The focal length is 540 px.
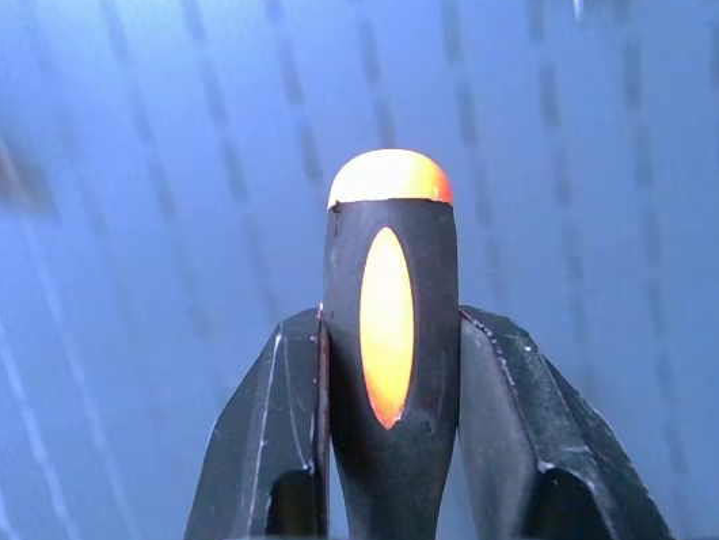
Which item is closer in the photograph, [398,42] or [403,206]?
[403,206]

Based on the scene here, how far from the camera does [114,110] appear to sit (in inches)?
7.18

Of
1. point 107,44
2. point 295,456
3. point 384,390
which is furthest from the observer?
point 107,44

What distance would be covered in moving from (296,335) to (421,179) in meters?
0.034

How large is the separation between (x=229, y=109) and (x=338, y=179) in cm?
10.4

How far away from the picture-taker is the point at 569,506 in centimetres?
6.2

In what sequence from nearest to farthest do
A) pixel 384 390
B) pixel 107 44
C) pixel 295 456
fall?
pixel 295 456
pixel 384 390
pixel 107 44

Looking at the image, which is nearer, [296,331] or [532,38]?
[296,331]

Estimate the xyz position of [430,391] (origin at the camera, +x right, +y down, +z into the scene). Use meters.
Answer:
(0.011, 0.019, 0.084)

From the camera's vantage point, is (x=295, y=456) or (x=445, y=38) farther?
(x=445, y=38)

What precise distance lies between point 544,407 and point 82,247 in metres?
0.173

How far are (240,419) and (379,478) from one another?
27 millimetres

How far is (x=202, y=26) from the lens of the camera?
180 mm

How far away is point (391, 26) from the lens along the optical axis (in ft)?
0.594

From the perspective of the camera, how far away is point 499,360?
7.7cm

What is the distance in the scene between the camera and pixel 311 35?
7.14 inches

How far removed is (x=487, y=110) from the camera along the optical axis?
7.34 inches

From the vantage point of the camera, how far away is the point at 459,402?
8.9cm

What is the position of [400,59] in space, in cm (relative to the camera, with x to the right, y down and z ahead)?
(1.4, -7.2, 18.3)

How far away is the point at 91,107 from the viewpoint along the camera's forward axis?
0.596 feet

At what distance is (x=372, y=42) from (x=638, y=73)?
0.092m

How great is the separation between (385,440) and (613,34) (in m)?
0.167

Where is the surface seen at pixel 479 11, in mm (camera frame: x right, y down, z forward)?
(40, -86, 180)
